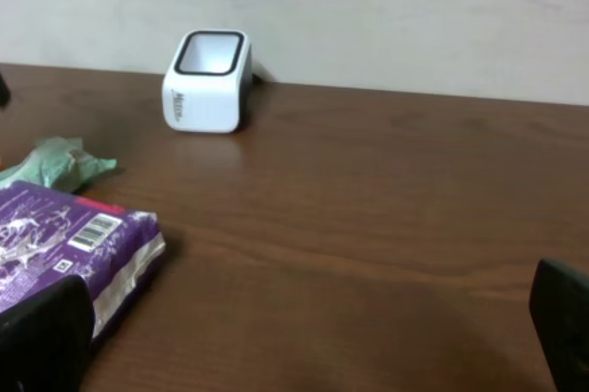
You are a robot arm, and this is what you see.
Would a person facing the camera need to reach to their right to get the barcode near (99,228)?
yes
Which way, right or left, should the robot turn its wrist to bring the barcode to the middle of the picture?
left
